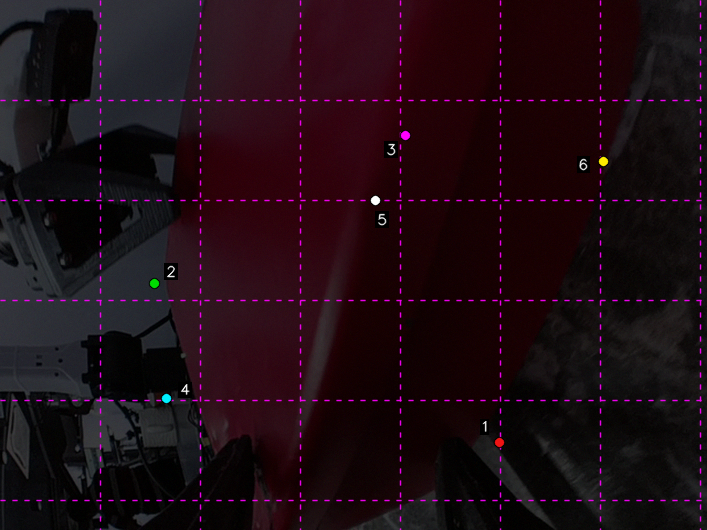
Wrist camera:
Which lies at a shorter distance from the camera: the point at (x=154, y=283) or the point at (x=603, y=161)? point at (x=603, y=161)
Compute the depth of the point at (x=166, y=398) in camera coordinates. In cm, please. 78.9
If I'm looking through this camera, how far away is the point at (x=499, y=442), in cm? 9.5
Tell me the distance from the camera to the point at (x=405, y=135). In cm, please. 4.5
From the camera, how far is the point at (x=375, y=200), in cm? 4.8
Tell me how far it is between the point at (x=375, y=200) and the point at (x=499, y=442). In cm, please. 8.6
